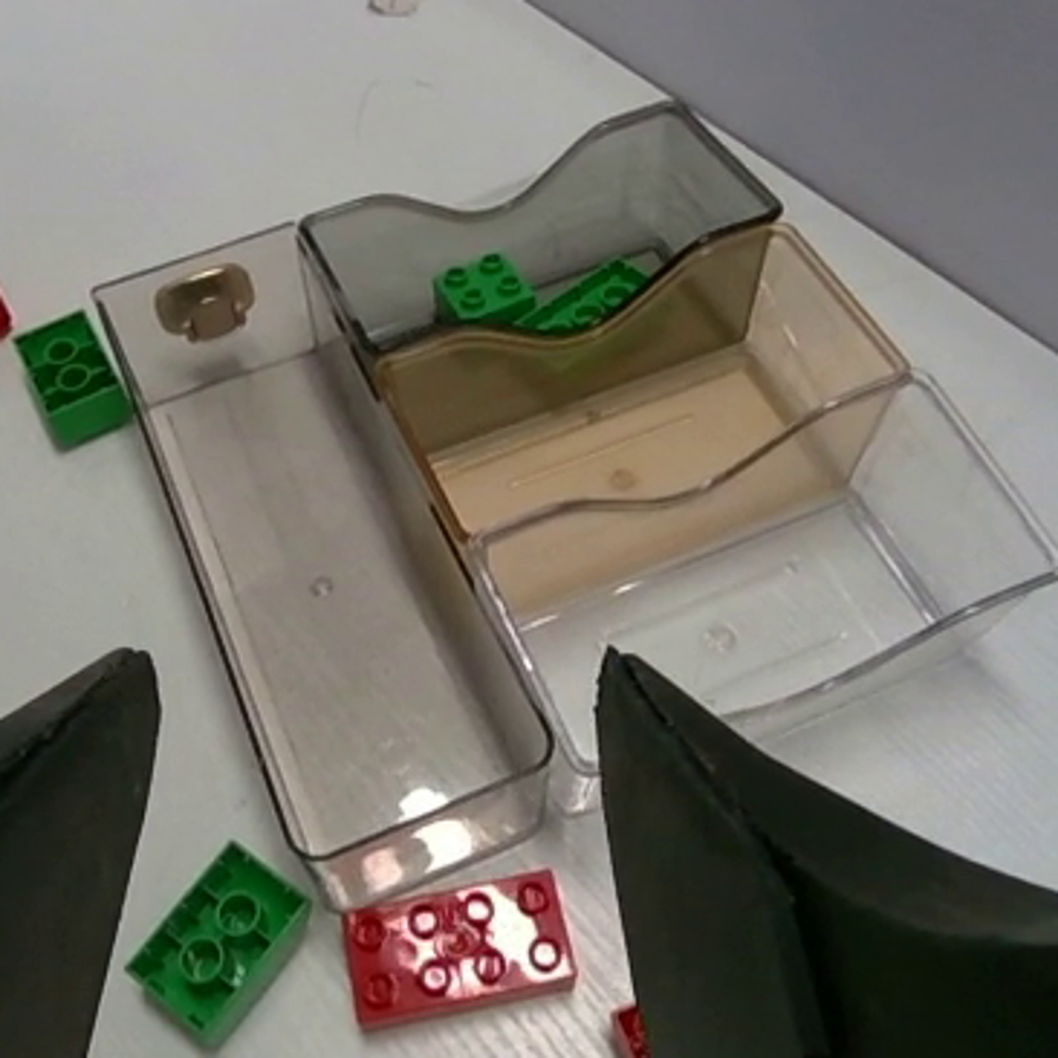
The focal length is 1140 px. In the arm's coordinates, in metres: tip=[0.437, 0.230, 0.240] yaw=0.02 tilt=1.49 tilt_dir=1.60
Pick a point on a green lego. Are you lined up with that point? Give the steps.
Green lego: pixel (232, 929)
Where the gripper would land if lowered vertically: (432, 1038)
Error right in the picture ≈ -0.059 m
Error up in the picture ≈ 0.029 m
Picture right, in the arm's axes = (cos(yaw), sin(yaw)) = (cos(0.02), sin(0.02)) = (1.000, 0.020)
Picture up, in the arm's axes = (-sin(yaw), cos(yaw)) = (-0.020, 1.000)
Move = error right × picture right + error up × picture up = -0.059 × (1.000, 0.020) + 0.029 × (-0.020, 1.000) = (-0.060, 0.028) m
Goal = tip + move = (0.437, 0.230) + (-0.060, 0.028) = (0.377, 0.258) m
Distance to move = √((-0.060)² + 0.028²) = 0.066 m
Lined up (within 0.02 m)? 0.066 ≥ 0.02, so no
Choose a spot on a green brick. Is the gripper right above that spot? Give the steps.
Green brick: pixel (475, 293)
Where the gripper would land if lowered vertically: (432, 1038)
Error right in the picture ≈ 0.017 m
Error up in the picture ≈ 0.269 m
Picture right, in the arm's axes = (cos(yaw), sin(yaw)) = (cos(0.02), sin(0.02)) = (1.000, 0.020)
Picture up, in the arm's axes = (-sin(yaw), cos(yaw)) = (-0.020, 1.000)
Move = error right × picture right + error up × picture up = 0.017 × (1.000, 0.020) + 0.269 × (-0.020, 1.000) = (0.012, 0.269) m
Goal = tip + move = (0.437, 0.230) + (0.012, 0.269) = (0.449, 0.499) m
Distance to move = √(0.012² + 0.269²) = 0.269 m
Lined up (within 0.02 m)? 0.269 ≥ 0.02, so no
